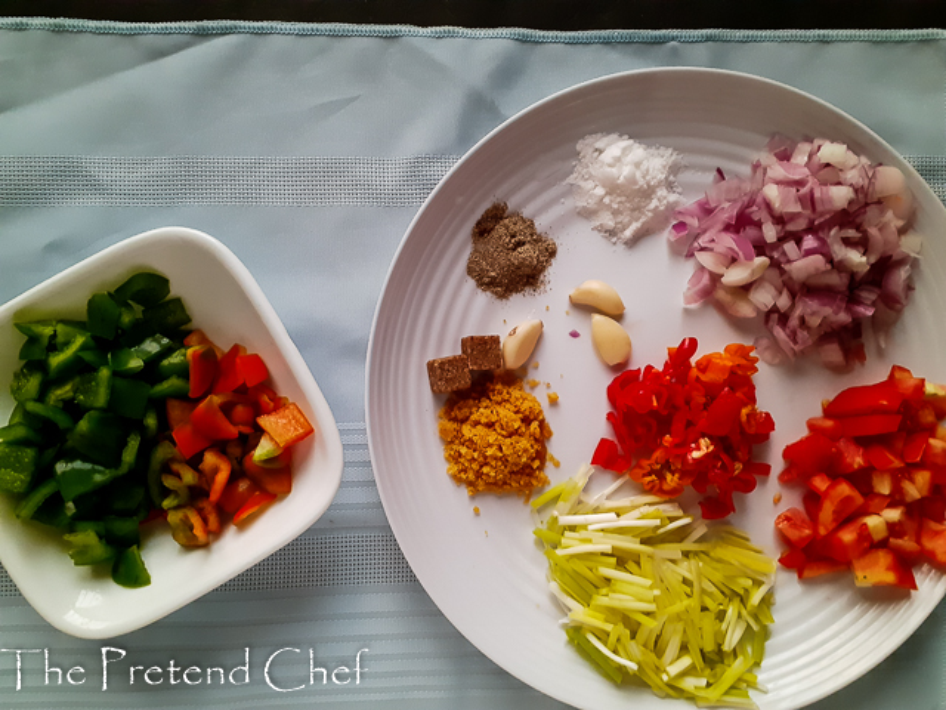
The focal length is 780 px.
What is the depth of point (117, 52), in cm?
33.0
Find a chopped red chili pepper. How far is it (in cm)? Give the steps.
Position in the image: (689, 426)
Opposite edges: (597, 444), (767, 413)
Size in the image = √((767 - 597)² + (444 - 413)²) = 173 px
Actual size ≈ 6.9 cm
Depth = focal length · actual size / size in the image = 780 · 6.9 / 173 = 31.1 cm
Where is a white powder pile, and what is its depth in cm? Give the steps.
Position in the image: (625, 185)
Opposite edges: (578, 154), (670, 216)
Size in the image = √((670 - 578)² + (216 - 154)²) = 111 px
Actual size ≈ 4.6 cm
Depth = focal length · actual size / size in the image = 780 · 4.6 / 111 = 32.3 cm
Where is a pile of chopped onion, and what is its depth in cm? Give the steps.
Position in the image: (803, 249)
Opposite edges: (670, 231), (912, 264)
Size in the image = √((912 - 670)² + (264 - 231)²) = 244 px
Actual size ≈ 9.9 cm
Depth = focal length · actual size / size in the image = 780 · 9.9 / 244 = 31.6 cm
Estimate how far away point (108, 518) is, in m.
0.287
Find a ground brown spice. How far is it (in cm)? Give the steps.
Position in the image: (495, 437)
Opposite edges: (478, 383), (513, 491)
Size in the image = √((513 - 478)² + (491 - 383)²) = 114 px
Actual size ≈ 4.6 cm
Depth = focal length · actual size / size in the image = 780 · 4.6 / 114 = 31.5 cm
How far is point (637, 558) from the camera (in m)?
0.320
